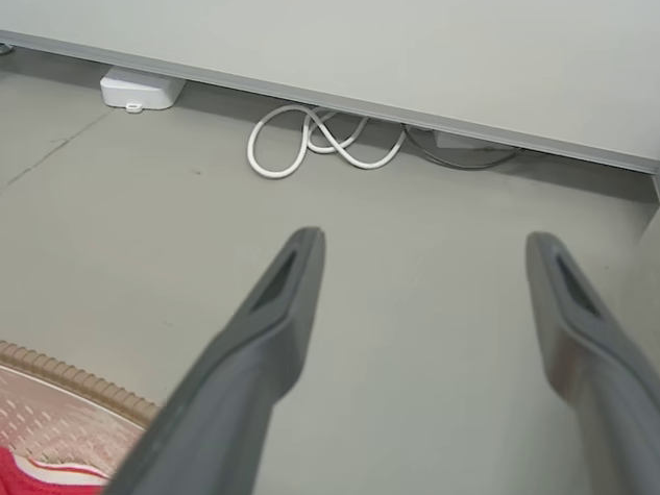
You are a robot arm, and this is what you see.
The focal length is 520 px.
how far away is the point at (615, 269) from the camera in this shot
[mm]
Maybe 536 mm.
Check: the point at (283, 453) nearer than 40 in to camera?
yes
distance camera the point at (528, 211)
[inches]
23.8 in or so.
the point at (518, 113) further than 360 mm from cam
yes
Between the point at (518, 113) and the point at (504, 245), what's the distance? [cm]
roughly 15.7 cm
